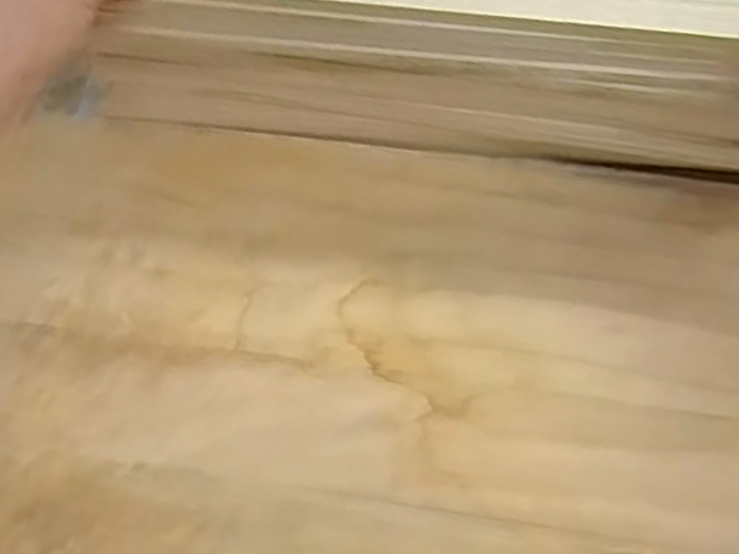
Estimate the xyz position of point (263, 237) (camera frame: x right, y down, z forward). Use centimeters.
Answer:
(-5.7, -2.1, 43.4)

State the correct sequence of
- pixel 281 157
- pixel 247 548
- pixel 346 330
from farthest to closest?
pixel 281 157 → pixel 346 330 → pixel 247 548

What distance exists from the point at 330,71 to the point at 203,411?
18.6 cm

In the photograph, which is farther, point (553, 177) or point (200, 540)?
point (553, 177)

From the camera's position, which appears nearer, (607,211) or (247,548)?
(247,548)

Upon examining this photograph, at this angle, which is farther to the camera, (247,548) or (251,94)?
(251,94)

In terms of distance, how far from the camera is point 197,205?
1.469 feet

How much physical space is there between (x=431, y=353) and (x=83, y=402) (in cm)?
17.4

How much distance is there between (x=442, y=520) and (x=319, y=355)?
100mm

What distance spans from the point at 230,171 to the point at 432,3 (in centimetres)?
15.2

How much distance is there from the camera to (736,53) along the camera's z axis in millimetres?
362

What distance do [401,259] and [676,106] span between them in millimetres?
159

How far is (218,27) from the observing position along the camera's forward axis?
0.395m

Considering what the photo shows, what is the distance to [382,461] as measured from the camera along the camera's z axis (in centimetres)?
38.0

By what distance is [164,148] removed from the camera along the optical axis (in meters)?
0.464

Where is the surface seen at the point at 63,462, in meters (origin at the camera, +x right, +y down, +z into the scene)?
(-0.146, 0.088, 0.391)

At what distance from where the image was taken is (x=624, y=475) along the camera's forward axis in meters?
0.369

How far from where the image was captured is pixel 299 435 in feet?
1.271

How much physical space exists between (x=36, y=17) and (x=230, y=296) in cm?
16.3

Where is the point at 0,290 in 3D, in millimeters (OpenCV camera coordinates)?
(-193, 7, 427)

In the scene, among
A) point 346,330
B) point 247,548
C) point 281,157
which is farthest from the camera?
point 281,157

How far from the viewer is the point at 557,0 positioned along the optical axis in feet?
1.205

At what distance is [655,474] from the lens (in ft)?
1.211
